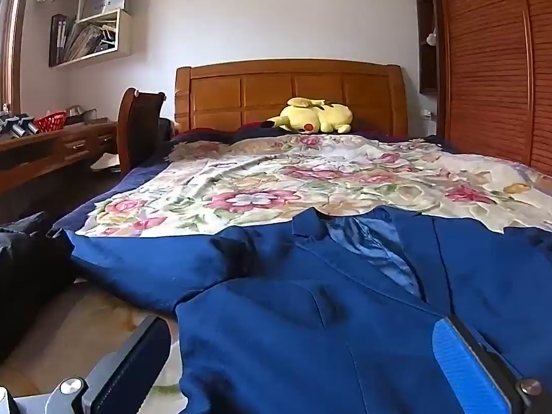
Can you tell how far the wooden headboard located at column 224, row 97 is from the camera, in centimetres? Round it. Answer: It's about 170 cm away.
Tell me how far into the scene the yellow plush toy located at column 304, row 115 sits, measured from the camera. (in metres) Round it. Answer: Depth: 1.59 m.
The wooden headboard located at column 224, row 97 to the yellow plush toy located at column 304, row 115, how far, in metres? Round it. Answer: Estimated: 0.51 m.
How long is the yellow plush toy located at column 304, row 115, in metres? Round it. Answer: 0.38 m.
